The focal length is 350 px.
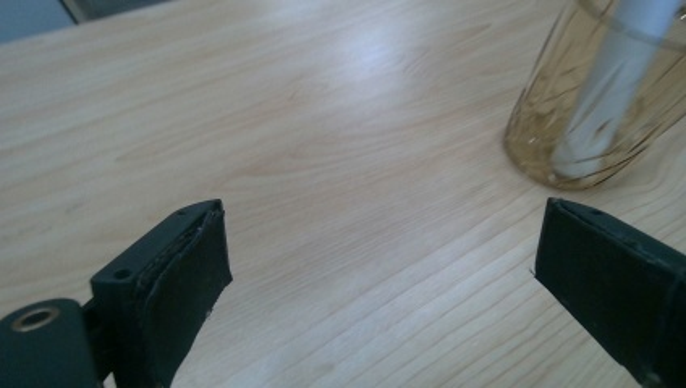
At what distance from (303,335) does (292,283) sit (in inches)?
1.06

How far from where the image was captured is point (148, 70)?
0.281 m

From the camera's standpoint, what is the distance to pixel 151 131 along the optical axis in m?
0.244

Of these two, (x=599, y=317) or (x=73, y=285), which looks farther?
(x=73, y=285)

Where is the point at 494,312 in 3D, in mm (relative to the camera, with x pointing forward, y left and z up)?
(175, -77, -60)

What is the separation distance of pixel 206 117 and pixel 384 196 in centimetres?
14.1

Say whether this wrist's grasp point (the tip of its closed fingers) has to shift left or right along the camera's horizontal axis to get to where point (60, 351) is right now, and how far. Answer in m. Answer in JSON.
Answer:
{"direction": "left", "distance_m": 0.052}

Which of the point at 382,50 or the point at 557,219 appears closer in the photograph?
the point at 557,219

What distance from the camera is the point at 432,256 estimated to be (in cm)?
19.2

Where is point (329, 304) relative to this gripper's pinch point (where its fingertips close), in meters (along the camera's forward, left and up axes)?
(0.065, 0.017, -0.050)

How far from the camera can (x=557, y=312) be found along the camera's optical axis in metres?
0.175

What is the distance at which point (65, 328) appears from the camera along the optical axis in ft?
0.182

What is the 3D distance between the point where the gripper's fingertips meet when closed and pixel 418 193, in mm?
110

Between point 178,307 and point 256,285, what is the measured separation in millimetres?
116

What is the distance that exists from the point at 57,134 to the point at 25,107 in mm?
46

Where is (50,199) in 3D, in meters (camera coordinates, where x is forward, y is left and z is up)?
(0.212, 0.177, -0.004)

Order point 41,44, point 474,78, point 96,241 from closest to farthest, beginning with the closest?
point 96,241 < point 474,78 < point 41,44

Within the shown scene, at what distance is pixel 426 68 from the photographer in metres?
0.283

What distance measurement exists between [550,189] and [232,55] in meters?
0.260

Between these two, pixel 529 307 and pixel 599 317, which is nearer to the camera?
pixel 599 317

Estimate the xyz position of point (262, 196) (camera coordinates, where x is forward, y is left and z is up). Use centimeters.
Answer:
(21.4, 4.8, -0.2)

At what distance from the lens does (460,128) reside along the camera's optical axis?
246 mm

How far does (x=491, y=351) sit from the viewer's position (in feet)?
0.541

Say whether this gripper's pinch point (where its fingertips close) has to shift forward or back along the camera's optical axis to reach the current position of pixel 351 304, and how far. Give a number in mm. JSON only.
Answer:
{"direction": "forward", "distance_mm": 65}

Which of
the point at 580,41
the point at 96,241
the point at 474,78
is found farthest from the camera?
the point at 474,78

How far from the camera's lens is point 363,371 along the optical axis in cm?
16.0

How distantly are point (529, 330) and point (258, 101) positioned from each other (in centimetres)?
22.5
